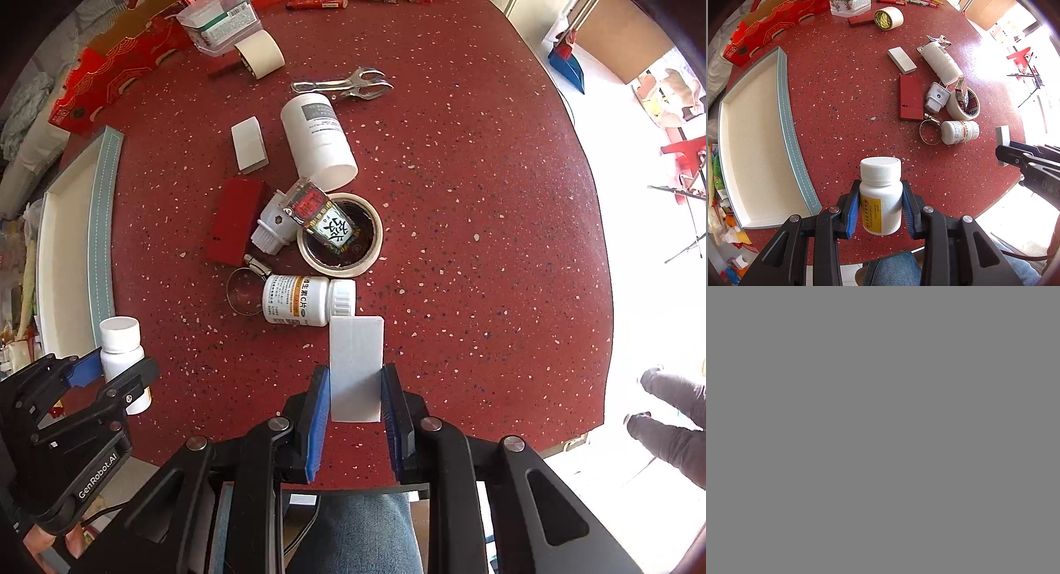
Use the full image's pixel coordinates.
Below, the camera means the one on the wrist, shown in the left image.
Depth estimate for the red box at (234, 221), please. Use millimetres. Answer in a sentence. The camera sees the red box at (234, 221) at a depth of 206 millimetres.
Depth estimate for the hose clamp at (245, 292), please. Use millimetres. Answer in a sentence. The camera sees the hose clamp at (245, 292) at a depth of 219 millimetres.
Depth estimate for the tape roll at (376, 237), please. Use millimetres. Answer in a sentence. The camera sees the tape roll at (376, 237) at a depth of 195 millimetres.
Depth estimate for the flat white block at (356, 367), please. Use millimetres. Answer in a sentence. The camera sees the flat white block at (356, 367) at a depth of 117 millimetres.
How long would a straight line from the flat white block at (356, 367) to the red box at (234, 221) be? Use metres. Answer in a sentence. The estimated distance from the red box at (234, 221) to the flat white block at (356, 367) is 0.167 metres.
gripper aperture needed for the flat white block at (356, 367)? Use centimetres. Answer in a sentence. The estimated width of the flat white block at (356, 367) is 2.3 centimetres.
